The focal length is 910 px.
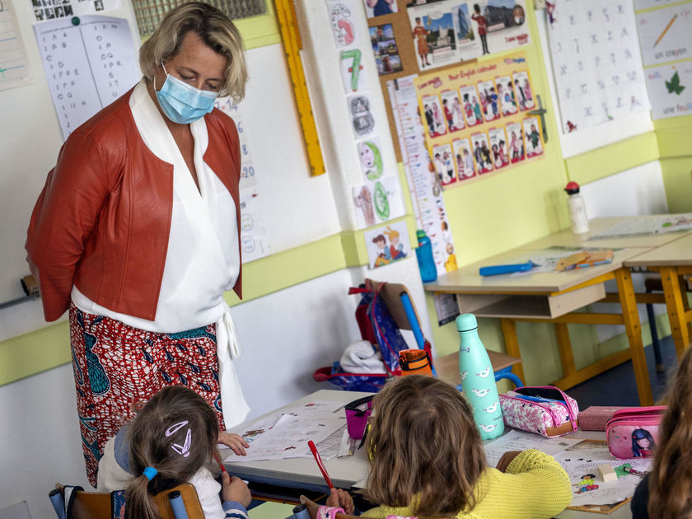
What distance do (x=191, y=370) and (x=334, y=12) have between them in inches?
68.5

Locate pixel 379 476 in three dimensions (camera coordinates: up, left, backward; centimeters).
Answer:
(-37, -6, -156)

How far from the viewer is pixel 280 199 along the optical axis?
3.52 m

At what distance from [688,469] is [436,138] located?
285cm

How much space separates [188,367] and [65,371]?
2.66ft

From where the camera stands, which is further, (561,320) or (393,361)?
(561,320)

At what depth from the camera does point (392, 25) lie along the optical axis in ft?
12.5

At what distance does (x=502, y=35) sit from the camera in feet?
13.8

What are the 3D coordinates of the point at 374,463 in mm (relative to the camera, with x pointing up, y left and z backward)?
(-356, -50, -1585)

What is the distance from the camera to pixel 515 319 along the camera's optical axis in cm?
373

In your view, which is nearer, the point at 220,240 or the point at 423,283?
the point at 220,240

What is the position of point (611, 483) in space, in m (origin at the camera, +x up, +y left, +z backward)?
(-0.41, -0.49, -1.67)

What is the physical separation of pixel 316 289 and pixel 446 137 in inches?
37.6

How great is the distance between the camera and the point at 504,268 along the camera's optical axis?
3.67m

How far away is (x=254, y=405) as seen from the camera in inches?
135

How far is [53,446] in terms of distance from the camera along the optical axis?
2.97m

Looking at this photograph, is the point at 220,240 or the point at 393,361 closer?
the point at 220,240

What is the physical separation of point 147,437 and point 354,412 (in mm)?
533

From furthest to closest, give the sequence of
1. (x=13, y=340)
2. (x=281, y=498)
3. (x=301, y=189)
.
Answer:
(x=301, y=189) > (x=13, y=340) > (x=281, y=498)

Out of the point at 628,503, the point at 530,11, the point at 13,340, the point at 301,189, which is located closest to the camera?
the point at 628,503

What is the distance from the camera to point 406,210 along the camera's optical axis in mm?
3808

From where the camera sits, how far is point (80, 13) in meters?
2.99

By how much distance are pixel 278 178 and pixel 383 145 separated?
48cm
